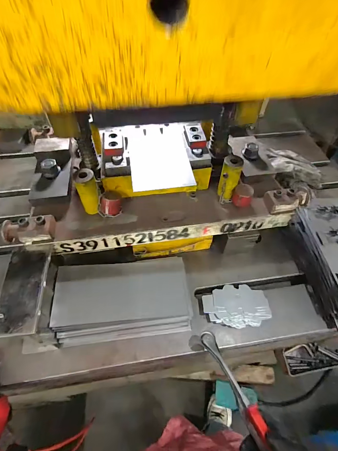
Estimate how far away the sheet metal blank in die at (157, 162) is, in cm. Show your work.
Opposite edges: (156, 125), (163, 190)
True size ≈ 14.0 cm
Size in the image = √((163 - 156)² + (190 - 125)²) = 65 px
Focal length ≈ 250 px
Distance from the camera = focal length × true size / size in the image = 250 × 14.0 / 65 = 53.8 cm
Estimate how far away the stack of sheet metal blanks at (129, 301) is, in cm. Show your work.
Opposite edges: (51, 308), (189, 291)
True size ≈ 28.2 cm
Size in the image = √((189 - 51)² + (308 - 291)²) = 139 px
Distance from the camera = focal length × true size / size in the image = 250 × 28.2 / 139 = 50.7 cm
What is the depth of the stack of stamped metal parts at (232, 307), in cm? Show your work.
Opposite edges: (202, 307), (269, 305)
True size ≈ 14.2 cm
Size in the image = √((269 - 202)² + (307 - 305)²) = 67 px
Distance from the camera = focal length × true size / size in the image = 250 × 14.2 / 67 = 53.0 cm
